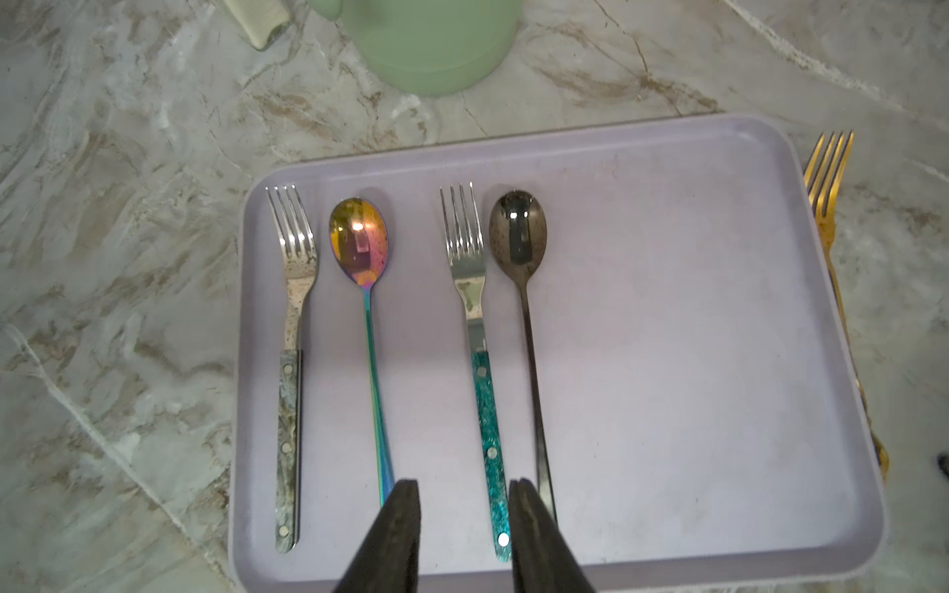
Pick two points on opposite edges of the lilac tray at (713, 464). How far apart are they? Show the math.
Physical span ≈ 39.1 cm
Edge pixels: (237, 377), (845, 342)
Apparent span = √((845 − 237)² + (377 − 342)²) = 609 px
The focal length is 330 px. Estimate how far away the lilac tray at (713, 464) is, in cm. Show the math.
Distance = focal length × physical span / apparent span = 330 × 39.1 / 609 = 21.2 cm
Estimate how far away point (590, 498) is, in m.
0.20
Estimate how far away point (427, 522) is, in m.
0.20
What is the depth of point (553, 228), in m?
0.23
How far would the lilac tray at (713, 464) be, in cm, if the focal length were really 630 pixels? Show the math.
Distance = focal length × physical span / apparent span = 630 × 39.1 / 609 = 40.4 cm
